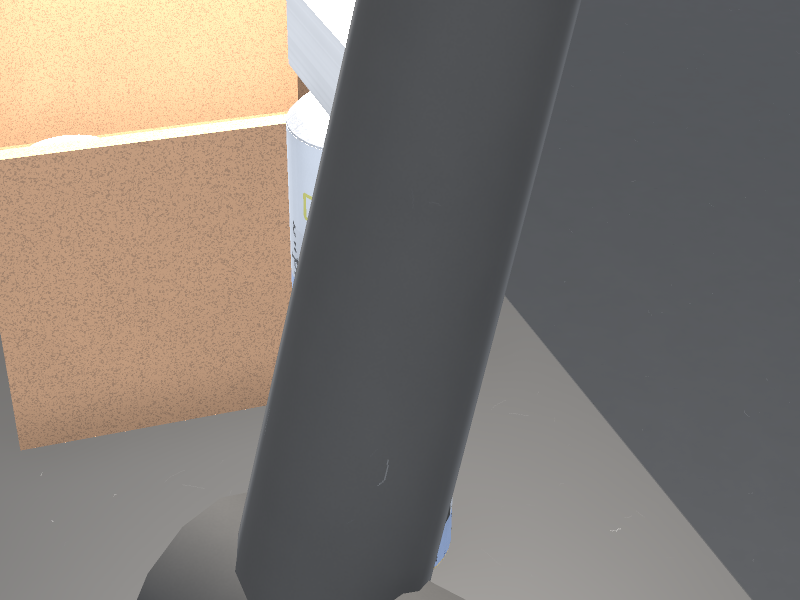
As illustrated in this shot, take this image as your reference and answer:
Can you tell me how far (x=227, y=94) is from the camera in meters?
1.08

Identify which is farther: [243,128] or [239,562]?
[243,128]

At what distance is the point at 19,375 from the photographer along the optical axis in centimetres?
71.9

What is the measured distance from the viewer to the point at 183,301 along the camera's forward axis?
727 mm

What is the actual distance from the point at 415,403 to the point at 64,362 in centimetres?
40.2

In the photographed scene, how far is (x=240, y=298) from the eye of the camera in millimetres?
737

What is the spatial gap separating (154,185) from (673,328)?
1.98m

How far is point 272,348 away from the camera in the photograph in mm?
760

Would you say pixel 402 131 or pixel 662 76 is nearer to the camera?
pixel 402 131

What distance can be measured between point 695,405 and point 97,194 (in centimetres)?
181.7

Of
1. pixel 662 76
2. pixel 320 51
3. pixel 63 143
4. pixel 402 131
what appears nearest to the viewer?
pixel 402 131

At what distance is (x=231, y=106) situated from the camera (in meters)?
1.08

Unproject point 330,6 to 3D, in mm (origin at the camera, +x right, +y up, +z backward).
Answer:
(-27, 115, -549)

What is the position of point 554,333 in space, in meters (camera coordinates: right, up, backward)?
(0.281, -0.061, -2.544)

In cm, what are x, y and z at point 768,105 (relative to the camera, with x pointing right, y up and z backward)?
(89.8, 47.4, -340.4)

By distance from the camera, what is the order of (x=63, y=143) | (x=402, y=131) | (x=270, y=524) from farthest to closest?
(x=63, y=143) > (x=270, y=524) > (x=402, y=131)

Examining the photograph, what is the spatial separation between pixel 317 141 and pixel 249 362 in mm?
245

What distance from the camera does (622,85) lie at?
349.7 centimetres

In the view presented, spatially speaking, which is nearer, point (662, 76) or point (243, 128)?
point (243, 128)

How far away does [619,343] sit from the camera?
2.52 metres

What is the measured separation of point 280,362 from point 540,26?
11.3 centimetres

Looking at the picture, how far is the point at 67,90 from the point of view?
1.04 m

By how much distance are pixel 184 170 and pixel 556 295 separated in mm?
2008
